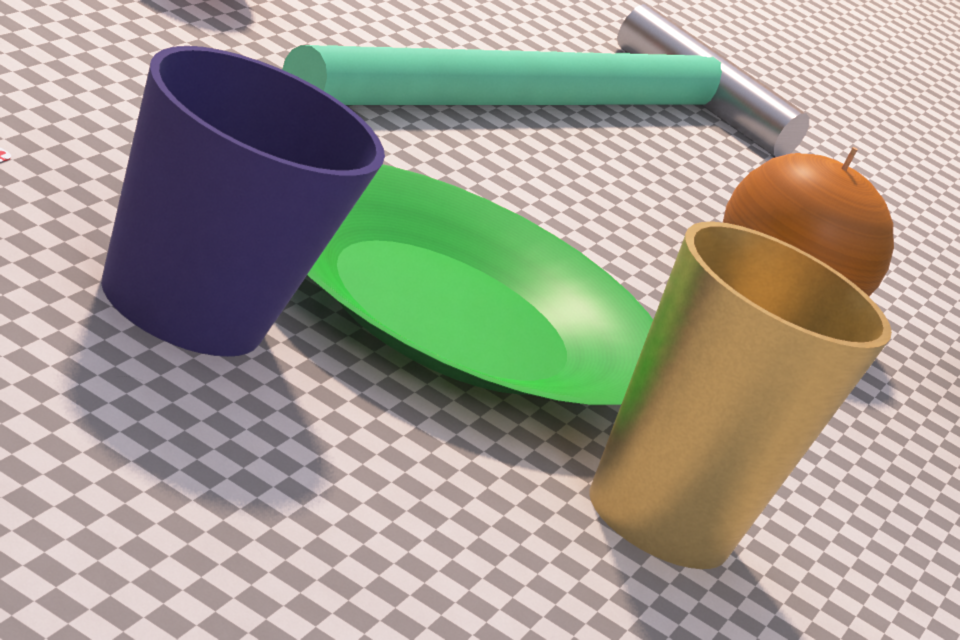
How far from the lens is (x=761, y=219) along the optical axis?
1041 mm

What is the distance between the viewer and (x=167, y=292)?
80.1 cm

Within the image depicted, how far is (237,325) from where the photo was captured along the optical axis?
2.660 feet

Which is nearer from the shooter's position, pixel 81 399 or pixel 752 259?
pixel 81 399

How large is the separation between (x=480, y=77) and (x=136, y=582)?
0.48m

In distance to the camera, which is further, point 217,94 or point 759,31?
point 759,31

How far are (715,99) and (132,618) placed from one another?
2.215ft

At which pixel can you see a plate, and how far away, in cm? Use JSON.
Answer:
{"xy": [481, 293], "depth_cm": 94.5}

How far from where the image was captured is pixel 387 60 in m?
1.07

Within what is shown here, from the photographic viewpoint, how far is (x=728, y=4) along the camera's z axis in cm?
149.9

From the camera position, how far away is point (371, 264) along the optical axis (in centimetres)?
92.4

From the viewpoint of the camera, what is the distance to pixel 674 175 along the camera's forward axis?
3.861ft

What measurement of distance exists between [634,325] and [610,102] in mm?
285

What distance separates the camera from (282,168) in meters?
0.77

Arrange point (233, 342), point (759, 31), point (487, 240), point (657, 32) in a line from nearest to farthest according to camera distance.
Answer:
point (233, 342), point (487, 240), point (657, 32), point (759, 31)

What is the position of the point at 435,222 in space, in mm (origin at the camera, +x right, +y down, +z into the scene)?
(-17, -37, 969)

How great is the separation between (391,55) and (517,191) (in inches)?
3.10

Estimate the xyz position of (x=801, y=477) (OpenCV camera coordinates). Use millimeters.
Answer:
(119, 58, 934)
